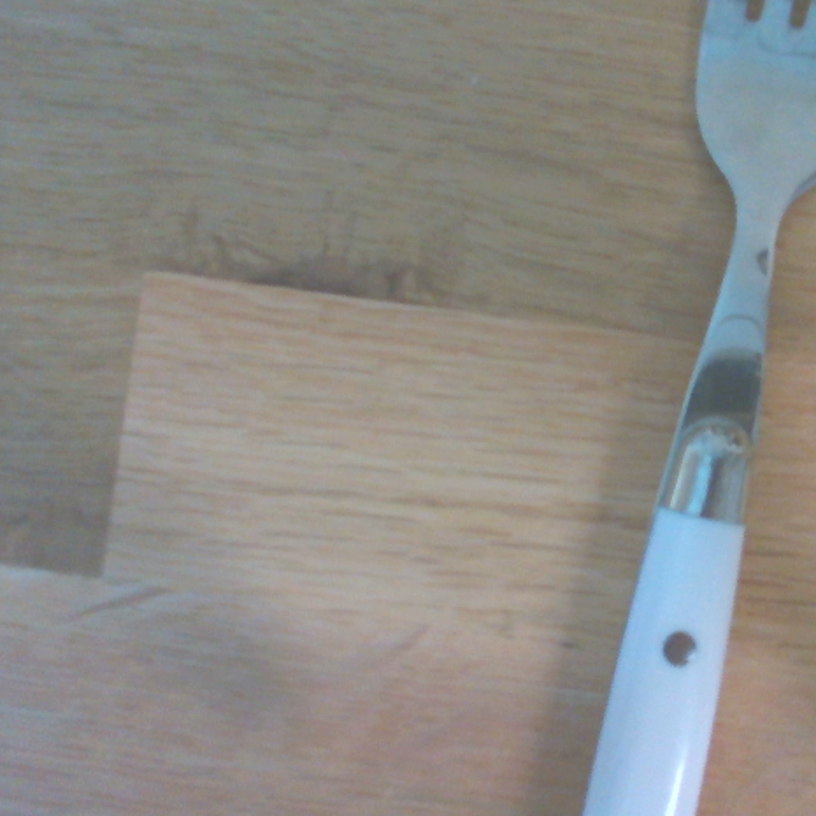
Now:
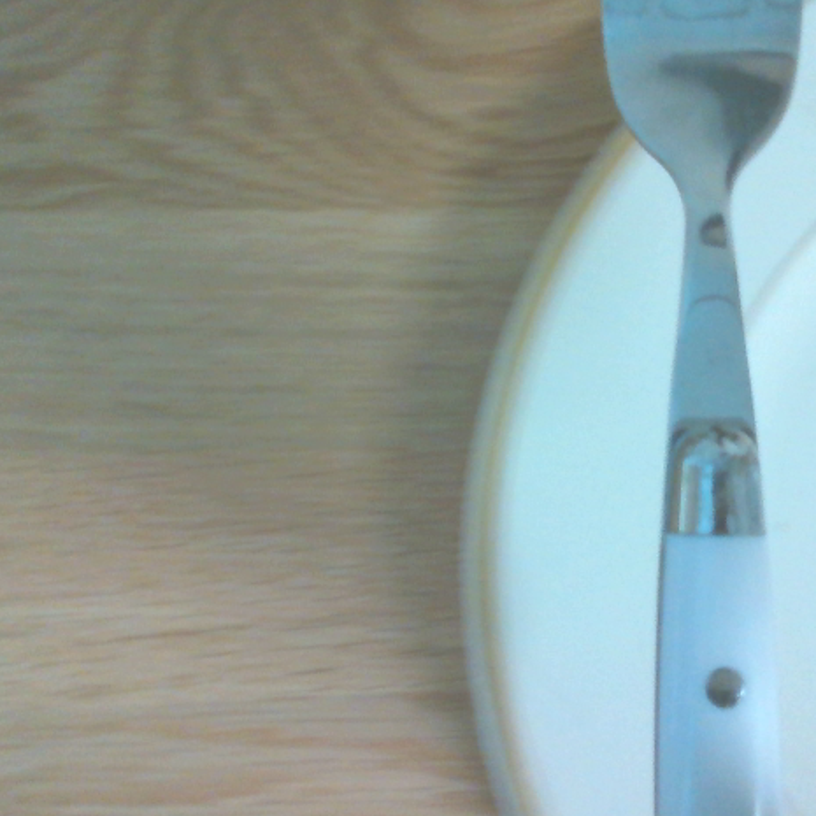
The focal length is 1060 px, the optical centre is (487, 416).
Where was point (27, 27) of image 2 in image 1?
out of view
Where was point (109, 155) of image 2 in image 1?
out of view
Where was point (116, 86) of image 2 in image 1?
out of view
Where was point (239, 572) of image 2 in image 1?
out of view
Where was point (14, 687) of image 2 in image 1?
out of view
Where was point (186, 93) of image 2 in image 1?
out of view
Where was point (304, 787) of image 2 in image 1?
out of view
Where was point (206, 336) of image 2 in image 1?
out of view
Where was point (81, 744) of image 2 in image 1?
out of view
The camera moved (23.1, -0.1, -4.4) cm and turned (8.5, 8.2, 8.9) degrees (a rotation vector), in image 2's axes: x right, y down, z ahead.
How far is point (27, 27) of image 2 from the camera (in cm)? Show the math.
In image 1: out of view, so can't triangulate
Estimated depth: about 23.3 cm
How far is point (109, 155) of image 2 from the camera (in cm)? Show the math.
In image 1: out of view, so can't triangulate
Estimated depth: about 23.1 cm
